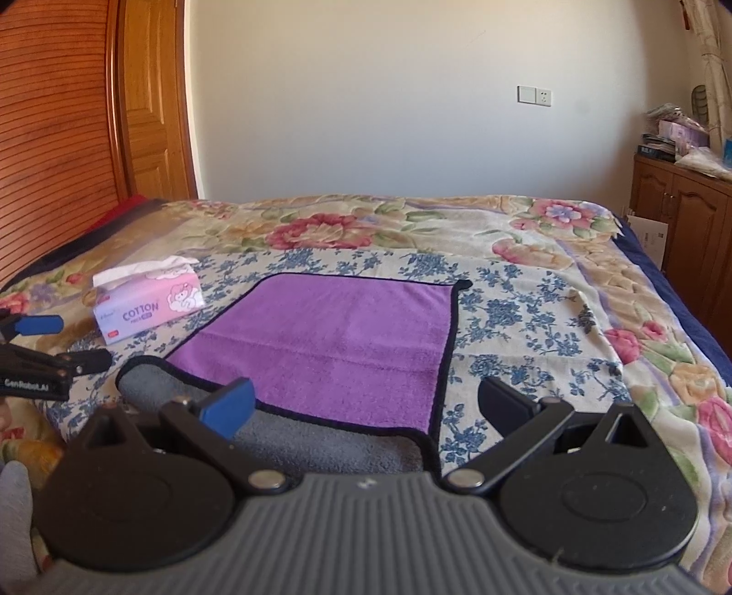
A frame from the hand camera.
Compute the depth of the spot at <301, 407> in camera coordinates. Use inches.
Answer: 10.3
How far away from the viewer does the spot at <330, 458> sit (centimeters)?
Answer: 20.2
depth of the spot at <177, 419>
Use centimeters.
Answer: 7.4
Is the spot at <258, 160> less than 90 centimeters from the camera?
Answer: no
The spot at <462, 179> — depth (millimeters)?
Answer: 1545
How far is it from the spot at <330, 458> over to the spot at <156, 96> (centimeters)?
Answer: 202.9
